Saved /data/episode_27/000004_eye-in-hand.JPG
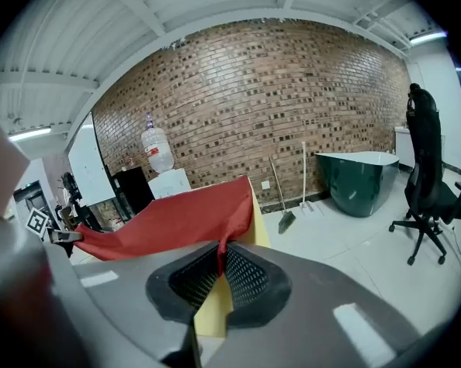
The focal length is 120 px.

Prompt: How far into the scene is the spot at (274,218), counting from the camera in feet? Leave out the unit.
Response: 4.4

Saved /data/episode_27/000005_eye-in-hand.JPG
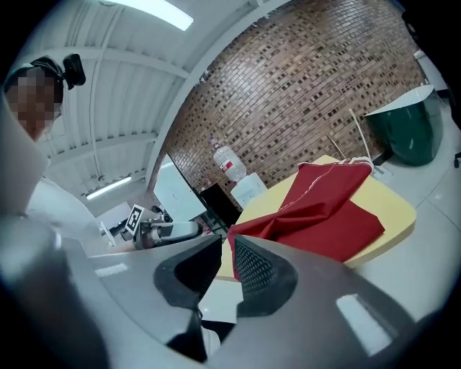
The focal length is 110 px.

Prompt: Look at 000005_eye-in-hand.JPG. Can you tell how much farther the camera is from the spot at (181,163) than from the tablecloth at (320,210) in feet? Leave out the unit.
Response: 6.0

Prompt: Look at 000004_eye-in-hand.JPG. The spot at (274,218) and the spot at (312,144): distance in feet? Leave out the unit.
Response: 3.2

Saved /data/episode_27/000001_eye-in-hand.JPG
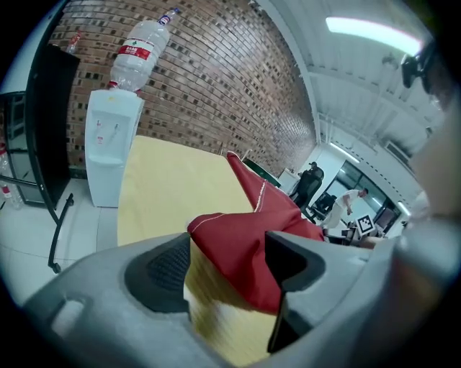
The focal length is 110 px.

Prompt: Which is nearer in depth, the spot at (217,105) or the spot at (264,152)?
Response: spot at (217,105)

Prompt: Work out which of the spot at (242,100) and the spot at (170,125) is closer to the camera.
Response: spot at (170,125)

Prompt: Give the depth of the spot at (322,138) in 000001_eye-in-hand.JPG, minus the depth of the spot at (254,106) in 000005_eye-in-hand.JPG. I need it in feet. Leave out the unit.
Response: 7.1

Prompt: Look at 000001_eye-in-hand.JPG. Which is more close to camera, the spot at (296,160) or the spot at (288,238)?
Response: spot at (288,238)

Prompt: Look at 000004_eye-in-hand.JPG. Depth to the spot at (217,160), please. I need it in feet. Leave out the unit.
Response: 4.3

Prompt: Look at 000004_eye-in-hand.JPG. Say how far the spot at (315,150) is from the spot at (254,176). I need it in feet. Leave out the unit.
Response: 2.7

